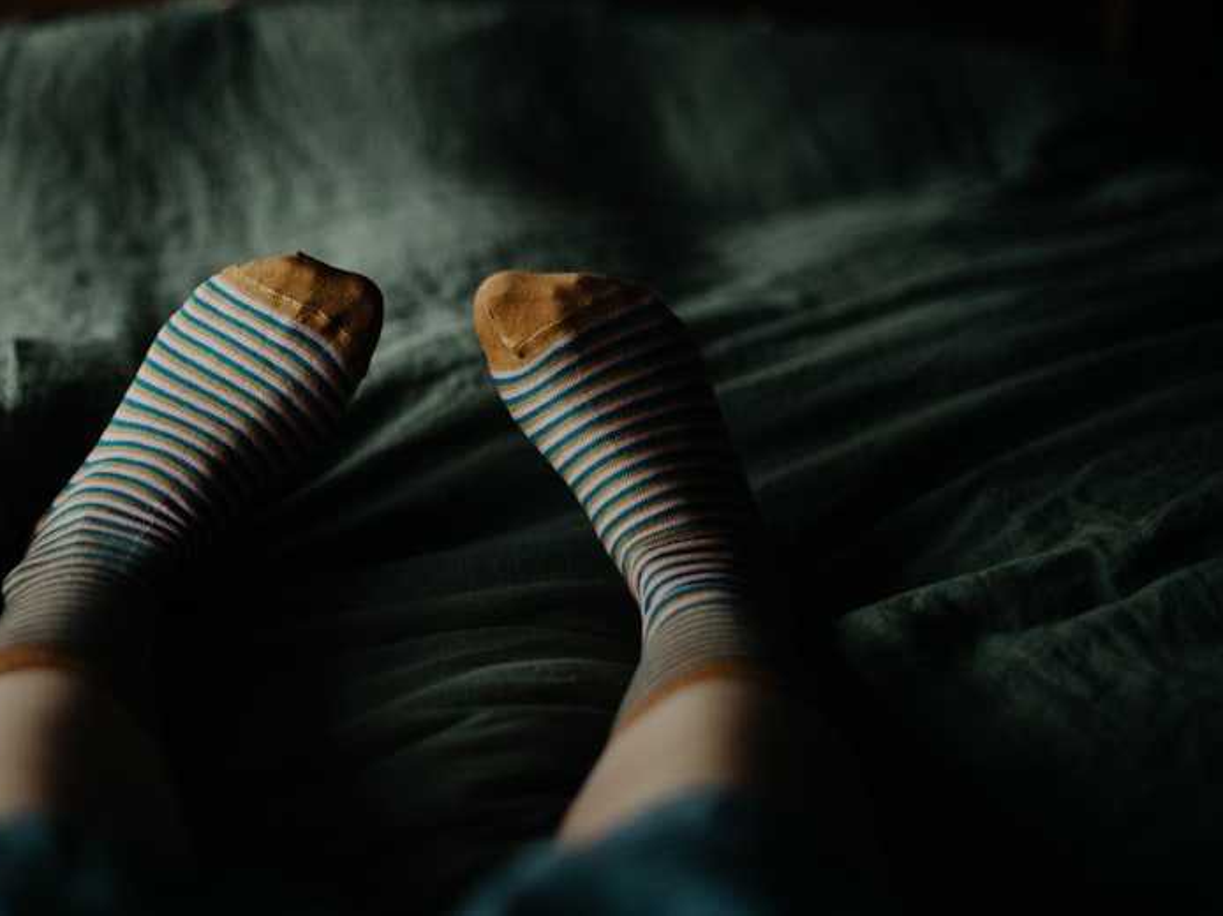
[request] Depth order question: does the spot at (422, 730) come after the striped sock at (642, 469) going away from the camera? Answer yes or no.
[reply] No.
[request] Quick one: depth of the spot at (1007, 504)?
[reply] Approx. 82.2 centimeters.
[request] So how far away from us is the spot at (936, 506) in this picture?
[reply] Approx. 82.8 centimeters.
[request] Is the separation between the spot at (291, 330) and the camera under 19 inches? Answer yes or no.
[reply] No.
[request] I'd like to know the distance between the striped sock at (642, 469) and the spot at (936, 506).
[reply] Approx. 14.1 centimeters.
